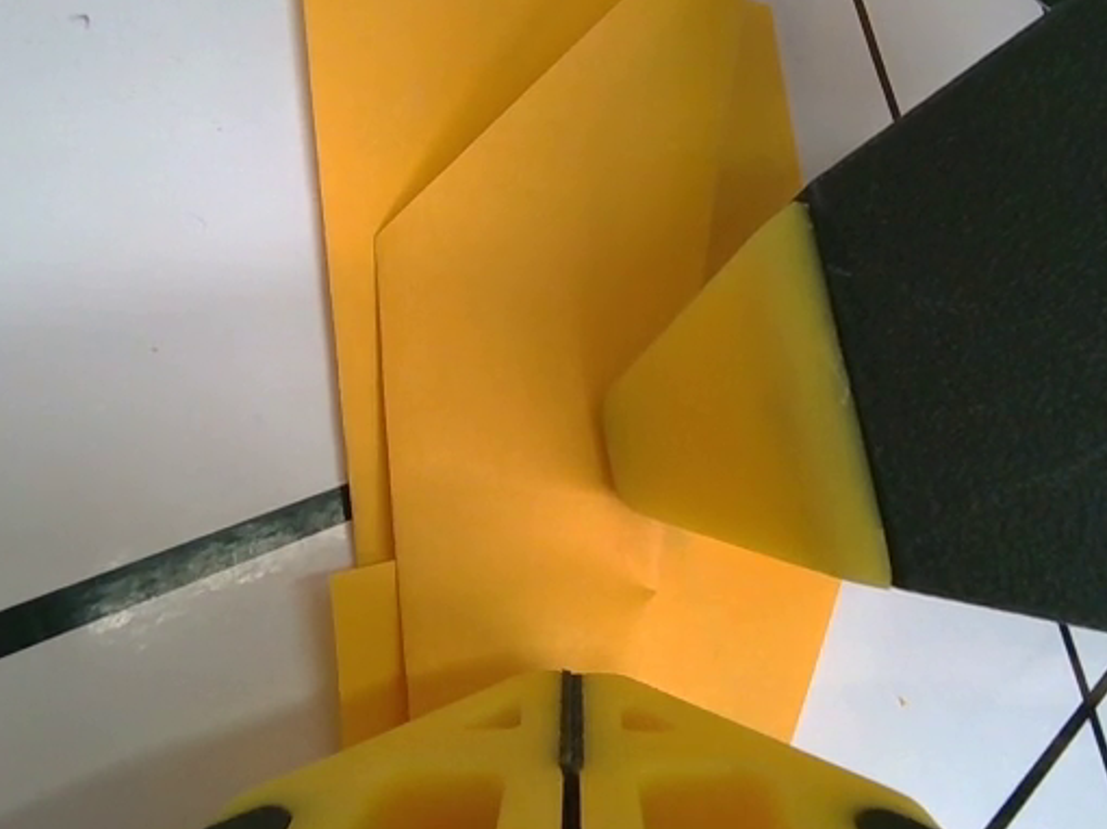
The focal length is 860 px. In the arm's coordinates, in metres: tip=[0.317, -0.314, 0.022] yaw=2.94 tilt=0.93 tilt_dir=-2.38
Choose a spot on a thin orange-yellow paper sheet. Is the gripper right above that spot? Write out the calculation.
Thin orange-yellow paper sheet: at (552, 124)
Where the gripper would land: (506, 706)
Error right in the image: about 0.002 m
Error up in the image: about 0.078 m
Image right, in the arm's axes = (cos(yaw), sin(yaw)) = (cos(2.94), sin(2.94)) = (-0.980, 0.200)
Image up, in the arm's axes = (-sin(yaw), cos(yaw)) = (-0.200, -0.980)
Move = error right * image right + error up * image up = 0.002 * (-0.980, 0.200) + 0.078 * (-0.200, -0.980) = (-0.018, -0.076) m
New position = tip + move = (0.317, -0.314) + (-0.018, -0.076) = (0.299, -0.390) m
Distance to move = sqrt((-0.018)^2 + (-0.076)^2) = 0.078 m
Lined up (within 0.02 m)? 0.078 >= 0.02, so no
